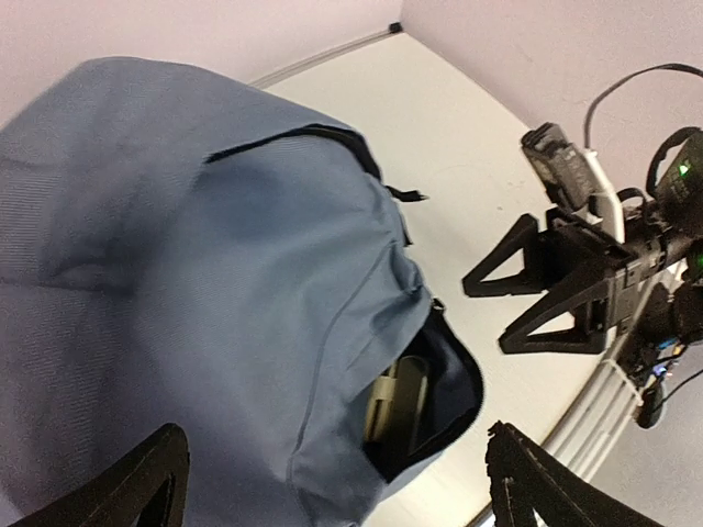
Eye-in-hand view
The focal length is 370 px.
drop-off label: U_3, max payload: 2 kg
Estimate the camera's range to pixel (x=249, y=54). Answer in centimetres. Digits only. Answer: 58.0
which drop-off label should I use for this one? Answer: Use drop-off label U_3.
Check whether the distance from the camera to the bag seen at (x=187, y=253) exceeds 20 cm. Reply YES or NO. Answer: NO
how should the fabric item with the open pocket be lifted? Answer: Keep the opening facing up so the things inside don't fall out.
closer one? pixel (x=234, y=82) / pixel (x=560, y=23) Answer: pixel (x=234, y=82)
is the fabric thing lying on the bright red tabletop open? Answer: It's open, but the tabletop is white
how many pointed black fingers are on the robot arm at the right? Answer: Two
